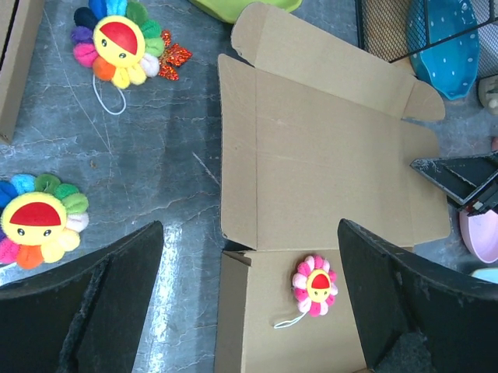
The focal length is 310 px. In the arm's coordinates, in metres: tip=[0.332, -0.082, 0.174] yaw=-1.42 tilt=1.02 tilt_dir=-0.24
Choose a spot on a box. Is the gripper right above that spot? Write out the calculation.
Box: at (320, 148)
Where the gripper would land: (161, 212)
Gap right in the picture ≈ 0.160 m
Gap up in the picture ≈ 0.067 m
Picture right, in the arm's axes = (cos(yaw), sin(yaw)) = (cos(-1.42), sin(-1.42)) = (0.150, -0.989)
Picture up, in the arm's axes = (-sin(yaw), cos(yaw)) = (0.989, 0.150)
Move = gap right × picture right + gap up × picture up = 0.160 × (0.150, -0.989) + 0.067 × (0.989, 0.150) = (0.090, -0.148) m
Target = tip + move = (0.332, -0.082) + (0.090, -0.148) = (0.422, -0.230) m
Length of the move = √(0.090² + (-0.148)²) = 0.173 m
Lined up (within 0.02 m)? 0.173 ≥ 0.02, so no
